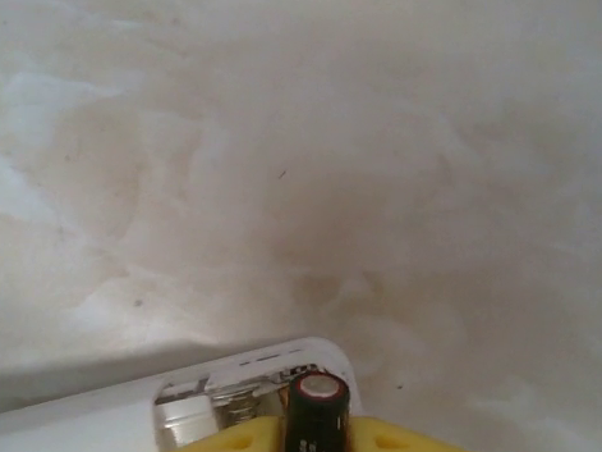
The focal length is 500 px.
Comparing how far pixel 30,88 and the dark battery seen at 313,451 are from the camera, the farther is pixel 30,88.
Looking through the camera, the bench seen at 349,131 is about 3.8 in away.
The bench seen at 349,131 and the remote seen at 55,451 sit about 3.1 in from each other.
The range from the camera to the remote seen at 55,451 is 3.5 in.
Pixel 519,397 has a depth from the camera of 4.0 in.
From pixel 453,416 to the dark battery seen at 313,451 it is 1.5 in.
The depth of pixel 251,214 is 3.9 in.
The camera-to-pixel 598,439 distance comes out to 4.0 in.
